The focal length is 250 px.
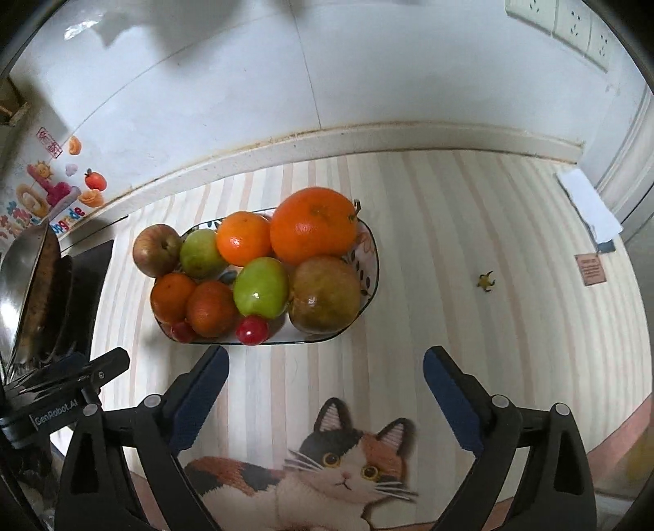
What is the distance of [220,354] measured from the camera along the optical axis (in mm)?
108

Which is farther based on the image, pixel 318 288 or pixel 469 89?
pixel 469 89

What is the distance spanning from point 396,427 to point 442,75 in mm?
407

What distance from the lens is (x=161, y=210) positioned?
370mm

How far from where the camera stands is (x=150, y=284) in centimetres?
30.8

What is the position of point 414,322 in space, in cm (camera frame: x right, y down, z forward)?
(8.6, 4.3, 23.2)

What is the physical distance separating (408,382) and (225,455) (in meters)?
0.202

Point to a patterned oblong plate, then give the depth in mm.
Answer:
(370,262), 239 mm

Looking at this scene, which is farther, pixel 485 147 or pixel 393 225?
pixel 485 147

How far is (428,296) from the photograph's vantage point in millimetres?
240

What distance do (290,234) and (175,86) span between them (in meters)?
0.264

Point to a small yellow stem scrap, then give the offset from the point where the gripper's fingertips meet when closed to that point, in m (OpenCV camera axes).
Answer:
(487, 281), offset (0.171, -0.033, 0.101)

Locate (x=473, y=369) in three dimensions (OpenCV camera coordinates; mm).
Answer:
(143, 88, 202)

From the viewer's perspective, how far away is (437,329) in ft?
0.739

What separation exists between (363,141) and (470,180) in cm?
16.2

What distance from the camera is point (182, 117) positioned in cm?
25.9

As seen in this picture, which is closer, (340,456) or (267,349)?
(340,456)

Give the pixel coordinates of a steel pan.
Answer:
(23, 282)

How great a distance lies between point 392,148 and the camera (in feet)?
1.085

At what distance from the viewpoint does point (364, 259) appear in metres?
0.245
